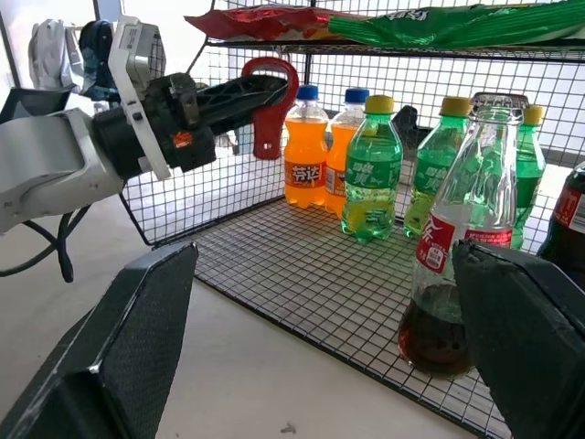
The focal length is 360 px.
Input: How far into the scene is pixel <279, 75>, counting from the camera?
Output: Somewhere near 0.292 m.
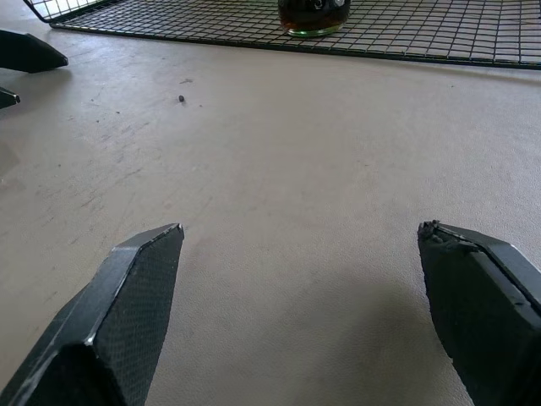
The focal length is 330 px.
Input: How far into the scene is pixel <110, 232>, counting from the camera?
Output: Somewhere near 0.131 m.
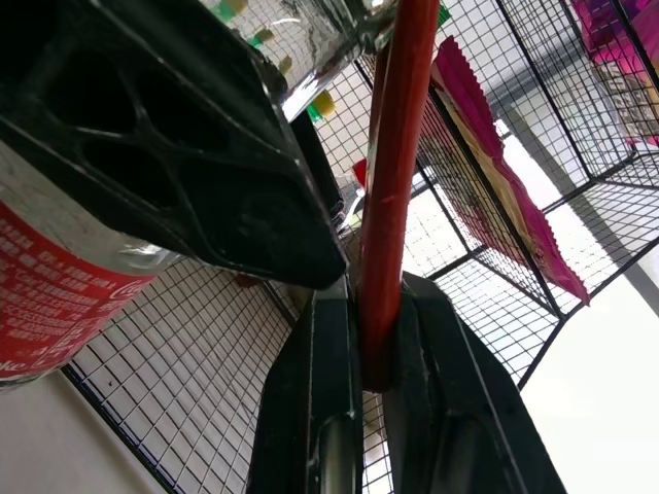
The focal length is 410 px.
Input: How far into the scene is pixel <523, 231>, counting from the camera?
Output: Somewhere near 0.225 m.
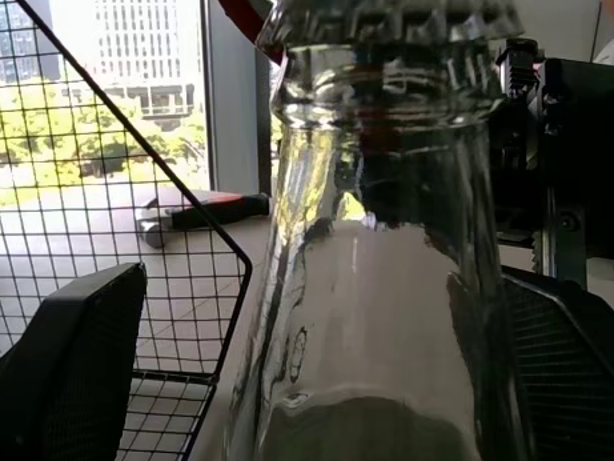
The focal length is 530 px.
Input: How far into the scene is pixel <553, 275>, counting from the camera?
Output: Somewhere near 0.150 m.
